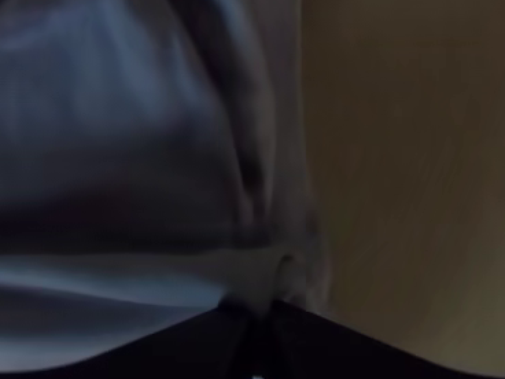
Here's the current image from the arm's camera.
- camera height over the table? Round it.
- It's 7 inches up.
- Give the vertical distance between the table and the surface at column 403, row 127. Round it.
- Its height is 0 inches.
